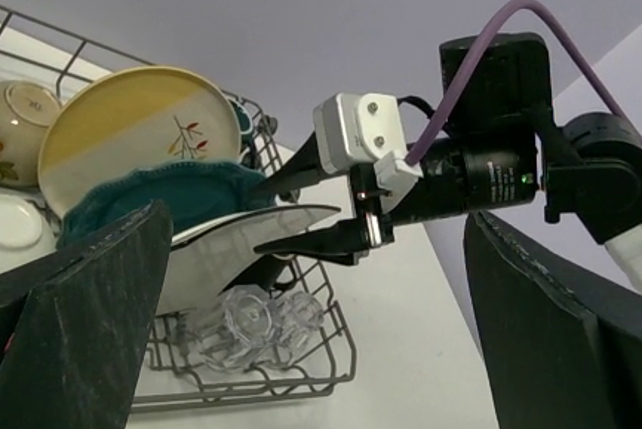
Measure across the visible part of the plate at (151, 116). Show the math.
True size: about 19.3 cm
Opposite edges: (39, 160), (226, 99)
Size in pixels = sqrt((226 - 39)^2 + (160 - 99)^2) = 197 px
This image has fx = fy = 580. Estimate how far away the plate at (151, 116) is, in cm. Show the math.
Depth = focal length * true size / size in pixels = 580 * 19.3 / 197 = 56.8 cm
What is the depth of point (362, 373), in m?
0.775
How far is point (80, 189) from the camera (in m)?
0.584
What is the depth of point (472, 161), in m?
0.388
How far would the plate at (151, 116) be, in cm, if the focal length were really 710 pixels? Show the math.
Depth = focal length * true size / size in pixels = 710 * 19.3 / 197 = 69.6 cm
